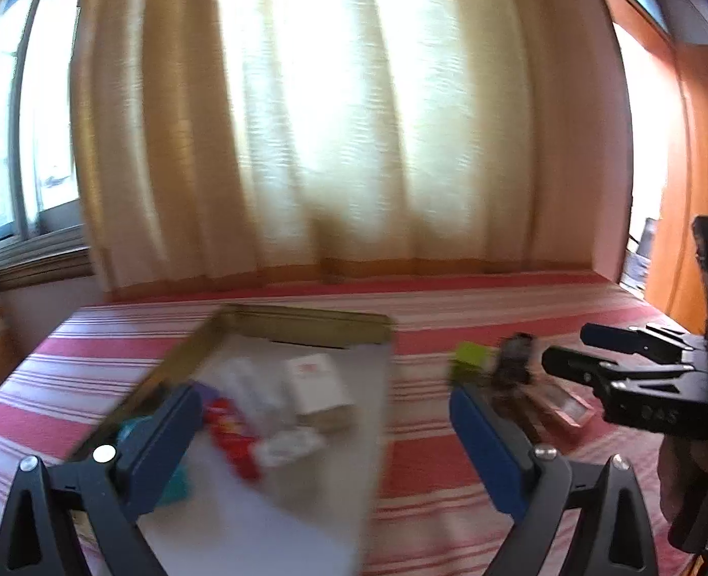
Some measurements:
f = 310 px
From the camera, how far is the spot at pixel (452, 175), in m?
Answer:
0.480 m.
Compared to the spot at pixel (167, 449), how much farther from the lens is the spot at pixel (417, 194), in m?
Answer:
0.430 m.
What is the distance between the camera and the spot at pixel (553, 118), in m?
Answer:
0.441 m.
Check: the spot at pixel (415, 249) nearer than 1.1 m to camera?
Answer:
Yes.
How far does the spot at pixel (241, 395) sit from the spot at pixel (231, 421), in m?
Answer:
0.023 m.
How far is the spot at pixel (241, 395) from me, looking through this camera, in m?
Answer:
0.194 m.
